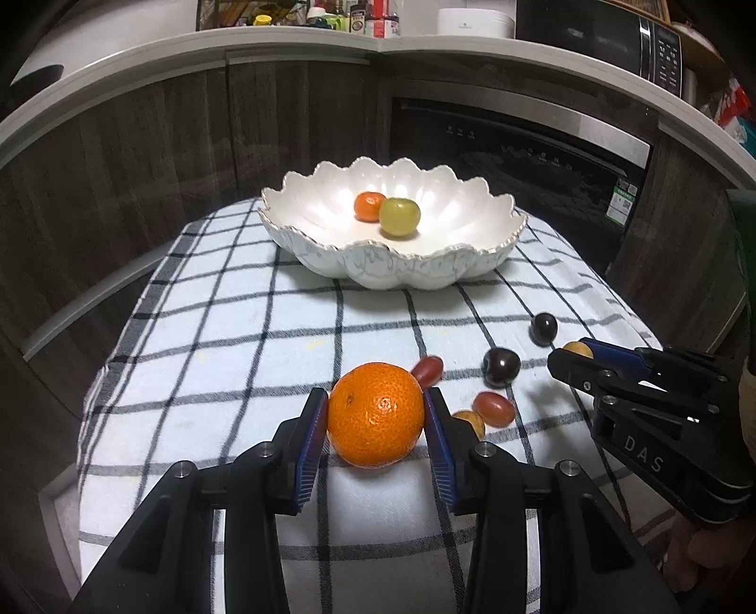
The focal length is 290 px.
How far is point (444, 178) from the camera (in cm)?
37.2
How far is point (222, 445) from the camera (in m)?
0.148
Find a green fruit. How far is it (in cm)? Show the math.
Pixel: (400, 214)
Opposite edges: (378, 215), (419, 219)
Apparent span = √((419 − 378)² + (219 − 215)²) = 41 px
Physical span ≈ 4.6 cm
Distance = focal length × physical span ÷ apparent span = 290 × 4.6 ÷ 41 = 32.5 cm
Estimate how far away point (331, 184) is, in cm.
36.8
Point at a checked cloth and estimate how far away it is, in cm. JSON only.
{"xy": [224, 346], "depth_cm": 20.8}
